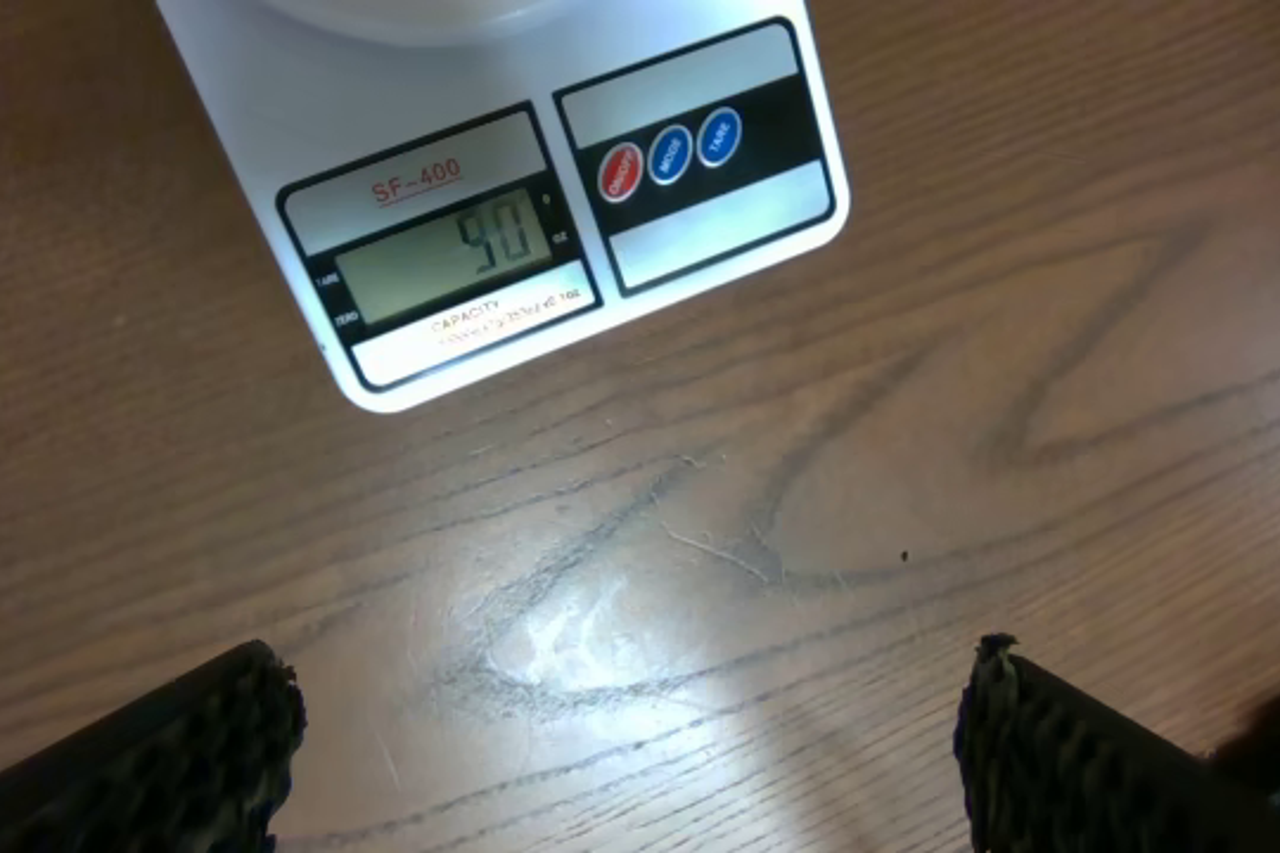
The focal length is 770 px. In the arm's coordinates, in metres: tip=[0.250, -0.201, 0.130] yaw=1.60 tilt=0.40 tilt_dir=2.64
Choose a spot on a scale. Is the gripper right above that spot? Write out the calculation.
Scale: pixel (228, 95)
Where the gripper would land: (533, 488)
Offset right in the image ≈ -0.073 m
Offset up in the image ≈ 0.099 m
Image right, in the arm's axes = (cos(yaw), sin(yaw)) = (cos(1.60), sin(1.60)) = (-0.029, 1.000)
Image up, in the arm's axes = (-sin(yaw), cos(yaw)) = (-1.000, -0.029)
Move = offset right · image right + offset up · image up = -0.073 · (-0.029, 1.000) + 0.099 · (-1.000, -0.029) = (-0.097, -0.076) m
Target = tip + move = (0.250, -0.201) + (-0.097, -0.076) = (0.153, -0.277) m
Distance to move = √((-0.097)² + (-0.076)²) = 0.123 m
Lined up (within 0.02 m)? 0.123 ≥ 0.02, so no
